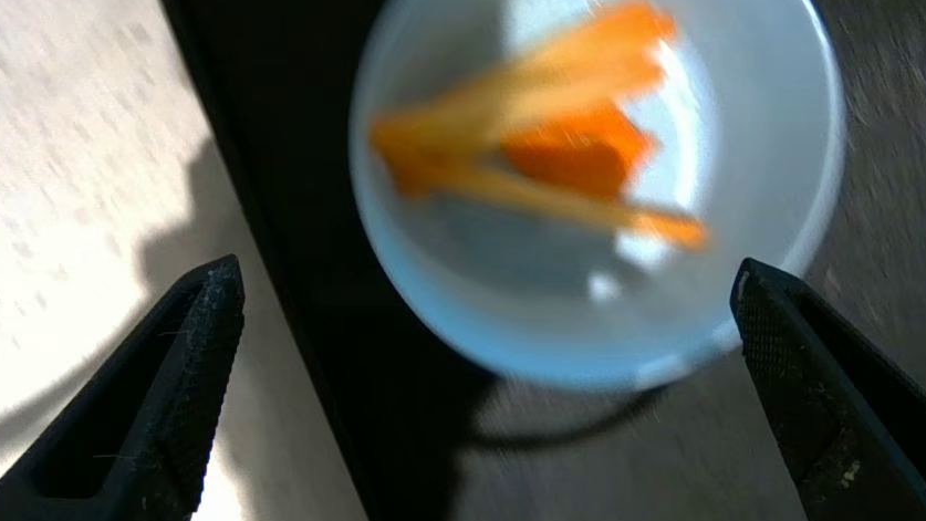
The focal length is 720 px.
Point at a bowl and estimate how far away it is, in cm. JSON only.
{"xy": [574, 305], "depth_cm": 21.1}
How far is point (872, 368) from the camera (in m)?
0.098
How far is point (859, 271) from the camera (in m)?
0.244
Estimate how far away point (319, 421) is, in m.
0.250
